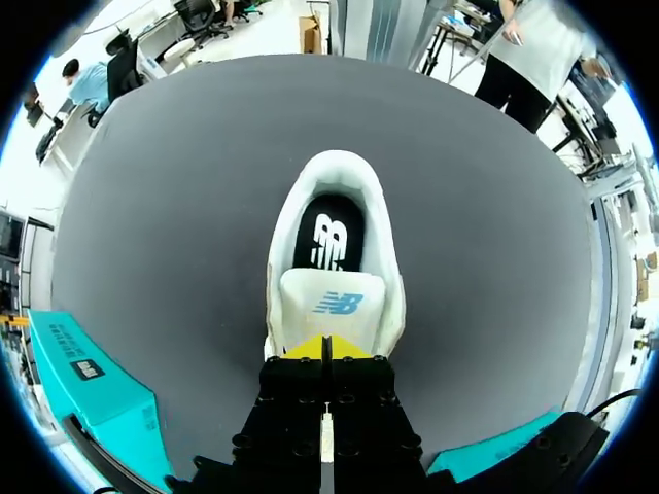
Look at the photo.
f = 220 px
The camera is separated from the tongue near (339,301) by 132 mm.
The camera is separated from the black insole near (330,242) by 191 mm.
The camera is separated from the point at (240,386) by 203 mm.
